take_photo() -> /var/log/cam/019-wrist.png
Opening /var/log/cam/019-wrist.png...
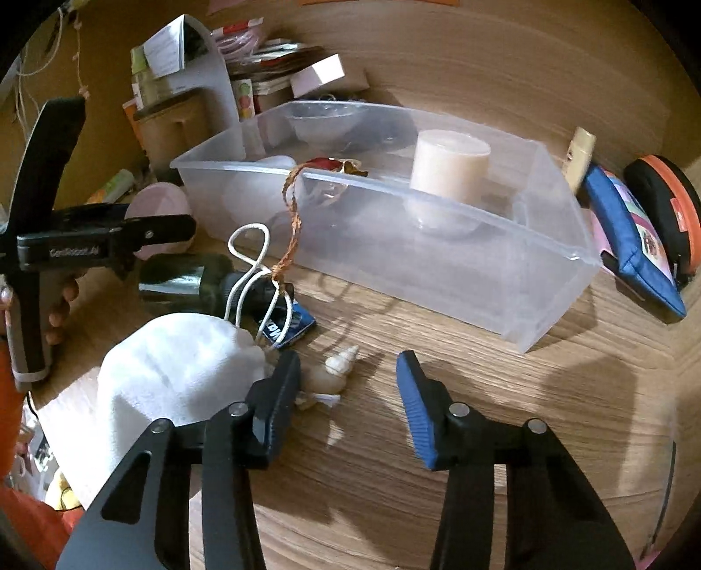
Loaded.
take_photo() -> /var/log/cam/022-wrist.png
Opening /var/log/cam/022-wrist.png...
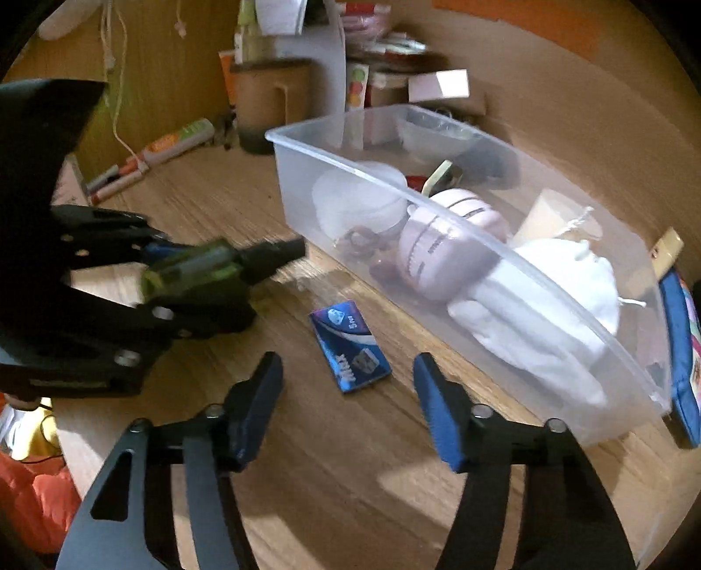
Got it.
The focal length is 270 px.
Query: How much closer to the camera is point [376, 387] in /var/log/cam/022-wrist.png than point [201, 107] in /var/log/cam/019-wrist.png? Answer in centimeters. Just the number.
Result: 10.8
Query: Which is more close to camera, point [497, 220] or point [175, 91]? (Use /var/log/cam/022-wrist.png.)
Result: point [497, 220]
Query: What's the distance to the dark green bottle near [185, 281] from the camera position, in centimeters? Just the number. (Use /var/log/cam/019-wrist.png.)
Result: 12.4
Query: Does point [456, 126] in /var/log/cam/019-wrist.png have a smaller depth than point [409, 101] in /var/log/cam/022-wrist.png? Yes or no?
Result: Yes
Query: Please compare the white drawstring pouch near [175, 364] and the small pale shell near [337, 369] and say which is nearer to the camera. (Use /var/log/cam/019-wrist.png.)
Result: white drawstring pouch
